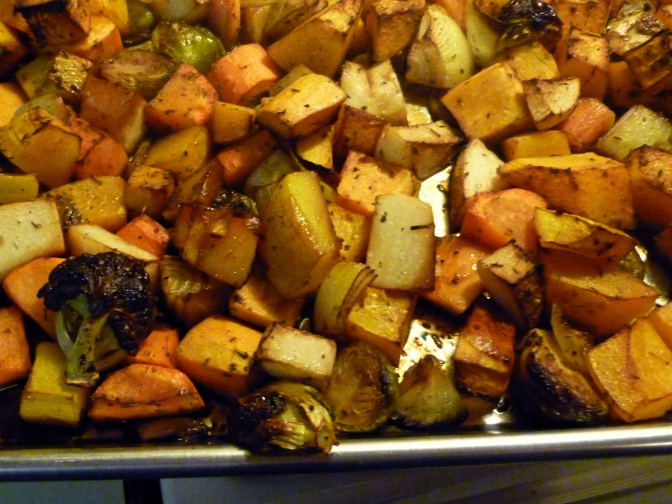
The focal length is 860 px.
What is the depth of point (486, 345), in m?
0.37
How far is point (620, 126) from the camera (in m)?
0.44
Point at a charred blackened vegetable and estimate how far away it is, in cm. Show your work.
Location: (99, 311)
Opposite edges: (86, 382), (108, 253)
Size in pixels = √((108 − 86)² + (382 − 253)²) = 131 px
Real size ≈ 5.3 cm
Distance from the camera = focal length × real size / size in pixels = 860 × 5.3 / 131 = 34.8 cm
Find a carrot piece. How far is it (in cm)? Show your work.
Location: (144, 393)
Opposite edges: (91, 398), (196, 389)
Size in pixels = √((196 − 91)² + (398 − 389)²) = 105 px
Real size ≈ 4.3 cm
Distance from the camera = focal length × real size / size in pixels = 860 × 4.3 / 105 = 35.2 cm
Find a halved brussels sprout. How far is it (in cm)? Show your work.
Location: (283, 419)
Opposite edges: (230, 417), (333, 422)
Size in pixels = √((333 − 230)² + (422 − 417)²) = 103 px
Real size ≈ 4.0 cm
Distance from the camera = focal length × real size / size in pixels = 860 × 4.0 / 103 = 33.4 cm
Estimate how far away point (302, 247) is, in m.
0.37
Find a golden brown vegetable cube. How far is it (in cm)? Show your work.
Location: (577, 185)
Opposite edges: (502, 166), (631, 201)
Size in pixels = √((631 − 502)² + (201 − 166)²) = 134 px
Real size ≈ 6.3 cm
Distance from the camera = focal length × real size / size in pixels = 860 × 6.3 / 134 = 40.4 cm
